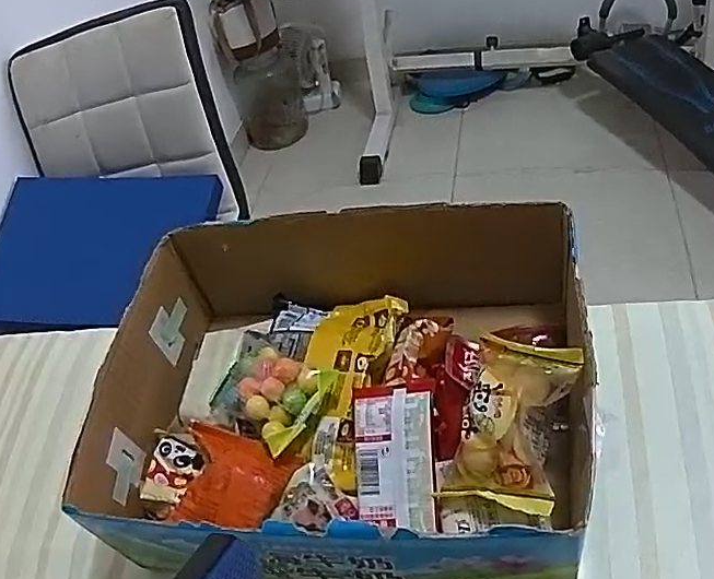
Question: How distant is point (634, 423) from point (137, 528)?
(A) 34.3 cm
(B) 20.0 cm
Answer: A

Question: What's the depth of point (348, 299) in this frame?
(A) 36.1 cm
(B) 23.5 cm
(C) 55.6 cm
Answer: C

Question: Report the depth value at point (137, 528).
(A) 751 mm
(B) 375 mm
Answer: B

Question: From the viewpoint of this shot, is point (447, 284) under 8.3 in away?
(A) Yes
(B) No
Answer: B

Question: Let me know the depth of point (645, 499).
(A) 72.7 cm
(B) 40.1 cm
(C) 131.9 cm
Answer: B

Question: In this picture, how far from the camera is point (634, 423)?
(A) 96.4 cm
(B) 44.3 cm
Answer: B

